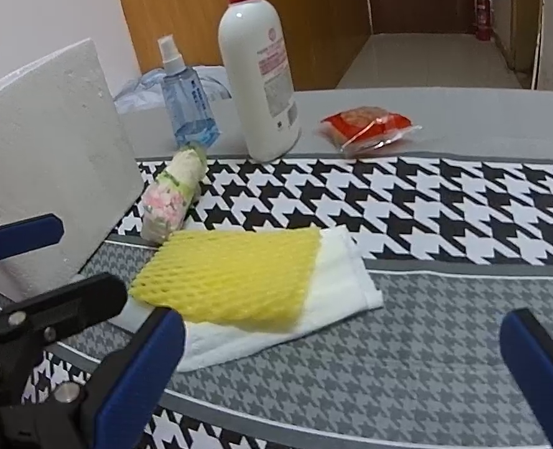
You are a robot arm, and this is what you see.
1. What depth does the camera see the point at (132,41) at?
Options: 150.0 centimeters | 288.7 centimeters | 555.5 centimeters | 1069.1 centimeters
150.0 centimeters
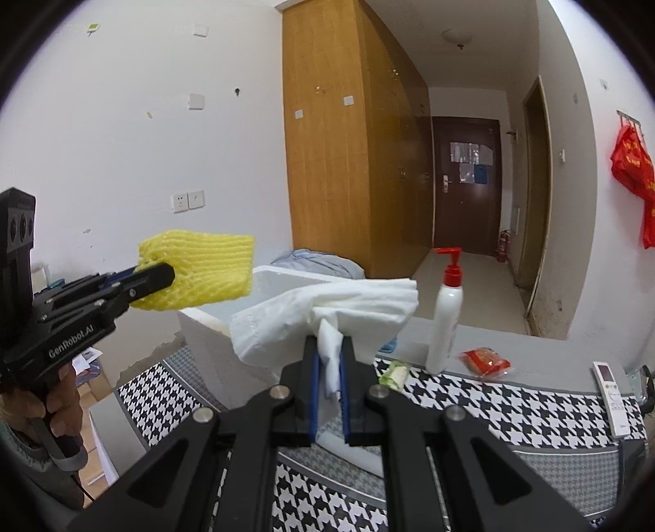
2. What depth does the camera see the point at (355,75) at?
Options: 165.8 centimeters | 109.4 centimeters
109.4 centimeters
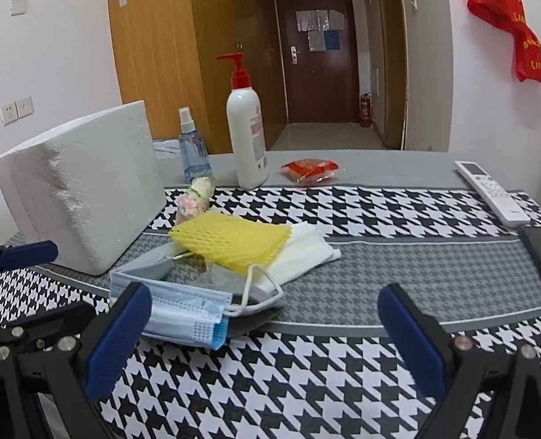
3. What depth does the camera see the point at (329,428) at?
Options: 12.7 centimeters | 6.7 centimeters | 1.9 centimeters | 3.5 centimeters
12.7 centimeters
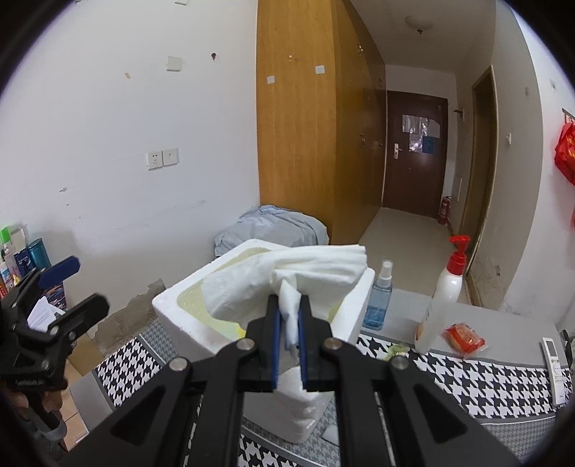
4. What depth does the camera see the point at (447,209) at?
Options: 277.1 centimeters | 146.5 centimeters
277.1 centimeters
